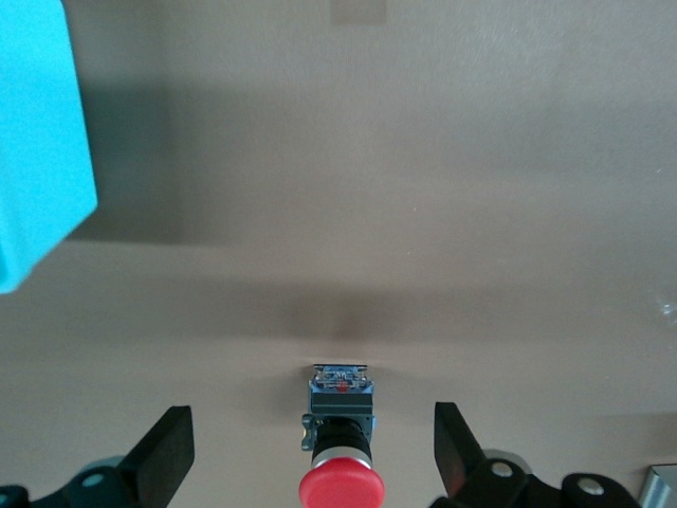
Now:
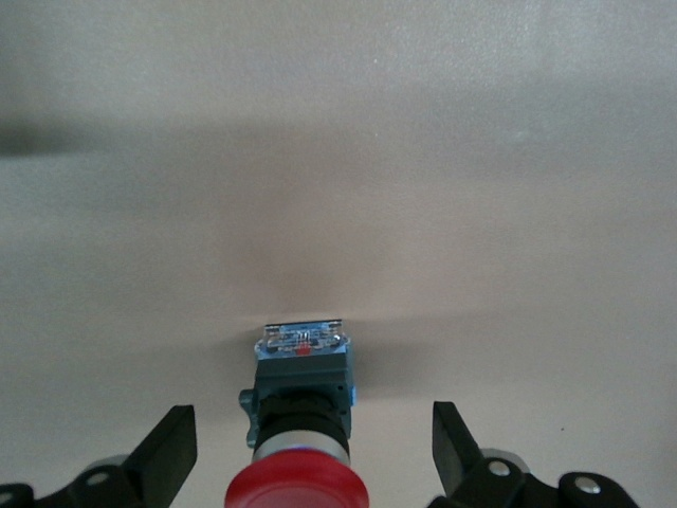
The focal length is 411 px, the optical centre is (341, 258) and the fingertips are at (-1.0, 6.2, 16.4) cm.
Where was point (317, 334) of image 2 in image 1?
[351, 376]
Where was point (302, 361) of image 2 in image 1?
[341, 397]
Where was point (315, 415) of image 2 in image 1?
[351, 436]
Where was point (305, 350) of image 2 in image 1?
[343, 388]
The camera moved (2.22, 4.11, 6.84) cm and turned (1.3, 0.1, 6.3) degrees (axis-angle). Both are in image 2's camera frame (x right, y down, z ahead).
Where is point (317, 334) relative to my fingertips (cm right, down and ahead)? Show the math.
In image 1: (351, 376)
Lens distortion: small
Without the rotation = (351, 376) rotated by (-1.3, -0.1, -6.3) degrees = (364, 384)
Shift in y = 384 - 334 = 50 px
Pixels from centre = 384 - 258 = 126 px
Depth = (focal length × move down - pixels from centre × move ahead) / shift = (411 × 4.11 - 126 × 6.84) / 50 = (1689.21 - 861.84) / 50 = 827.37 / 50 = 16.5 cm
Right of the camera = (x - centre x) × depth / focal length = (317 - 341) × 16.5 / 411 = -1.0 cm
Down from the camera = (y - centre y) × depth / focal length = (334 - 258) × 16.5 / 411 = 3.1 cm
Offset = (right, down, depth) - fingertips = (-1.0, 3.1, 16.5) - (-1.0, 6.2, 16.4) = (0.0, -3.1, 0.1) cm
Would the fingertips close on that exact spot? no
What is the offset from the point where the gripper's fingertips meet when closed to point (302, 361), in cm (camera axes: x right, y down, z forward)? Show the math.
In image 1: (341, 397)
Lens distortion: small
Without the rotation = (341, 397) rotated by (-1.3, -0.1, -6.3) degrees = (356, 407)
Shift in x = 356 - 302 = 54 px
Pixels from centre = 356 - 341 = 15 px
Depth = (focal length × move right - pixels from centre × move ahead) / shift = (411 × 2.22 - 15 × 6.84) / 54 = (912.42 - 102.6) / 54 = 809.82 / 54 = 15.0 cm
Right of the camera = (x - centre x) × depth / focal length = (302 - 341) × 15.0 / 411 = -1.4 cm
Down from the camera = (y - centre y) × depth / focal length = (361 - 258) × 15.0 / 411 = 3.8 cm
Offset = (right, down, depth) - fingertips = (-1.4, 3.8, 15.0) - (-1.0, 6.2, 16.4) = (-0.4, -2.4, -1.4) cm
Would the fingertips close on that exact spot? no
